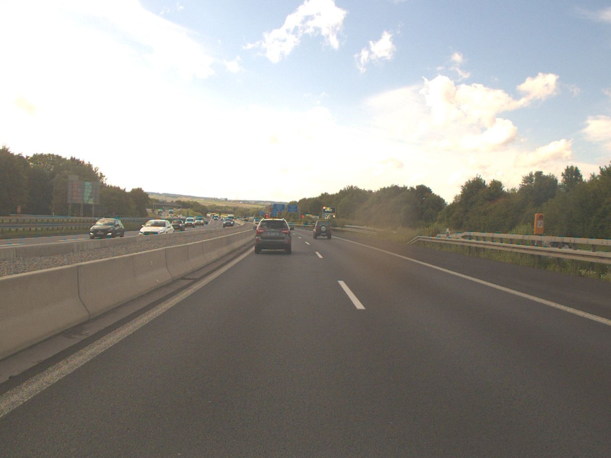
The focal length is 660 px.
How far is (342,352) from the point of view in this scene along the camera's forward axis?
26.0 ft

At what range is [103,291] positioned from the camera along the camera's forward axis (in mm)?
11532

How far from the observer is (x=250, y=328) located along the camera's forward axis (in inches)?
380

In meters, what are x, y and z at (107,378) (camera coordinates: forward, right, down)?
(6.55, -1.97, 1.42)

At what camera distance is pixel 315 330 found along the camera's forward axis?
9.55 m

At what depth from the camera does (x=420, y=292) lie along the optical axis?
1472cm

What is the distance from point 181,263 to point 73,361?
12.2 m

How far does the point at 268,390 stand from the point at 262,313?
4.94 meters

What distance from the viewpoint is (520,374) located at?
22.3 ft

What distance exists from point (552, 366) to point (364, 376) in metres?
2.23

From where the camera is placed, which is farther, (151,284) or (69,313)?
(151,284)

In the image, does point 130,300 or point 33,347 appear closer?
point 33,347

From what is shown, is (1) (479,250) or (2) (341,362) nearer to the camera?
(2) (341,362)

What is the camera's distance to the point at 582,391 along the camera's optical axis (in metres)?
6.16

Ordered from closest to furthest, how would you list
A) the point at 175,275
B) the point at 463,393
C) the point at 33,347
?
1. the point at 463,393
2. the point at 33,347
3. the point at 175,275

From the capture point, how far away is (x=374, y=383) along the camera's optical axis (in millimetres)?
6397

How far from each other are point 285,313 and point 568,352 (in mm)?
4827

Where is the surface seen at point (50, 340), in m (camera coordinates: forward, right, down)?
(8.66, -3.35, 1.40)

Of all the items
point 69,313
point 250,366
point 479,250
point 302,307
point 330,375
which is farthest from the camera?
point 479,250

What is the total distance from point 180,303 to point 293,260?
1475 centimetres

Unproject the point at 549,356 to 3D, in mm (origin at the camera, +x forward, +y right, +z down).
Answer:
(7752, 2879, 1434)

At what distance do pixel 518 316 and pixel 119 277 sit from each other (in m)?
7.42

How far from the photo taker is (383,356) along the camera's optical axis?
7.65 m
